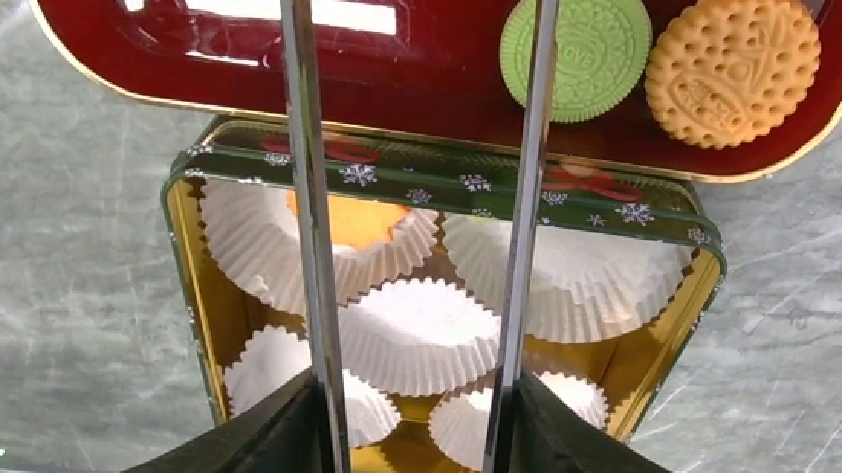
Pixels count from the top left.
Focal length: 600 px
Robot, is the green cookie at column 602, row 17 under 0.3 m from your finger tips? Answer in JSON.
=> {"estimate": true}
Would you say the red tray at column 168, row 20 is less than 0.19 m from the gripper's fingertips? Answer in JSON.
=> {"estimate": true}
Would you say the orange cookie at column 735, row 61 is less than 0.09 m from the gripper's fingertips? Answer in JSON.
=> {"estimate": false}
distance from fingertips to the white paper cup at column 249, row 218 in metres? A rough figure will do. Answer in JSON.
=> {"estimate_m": 0.11}
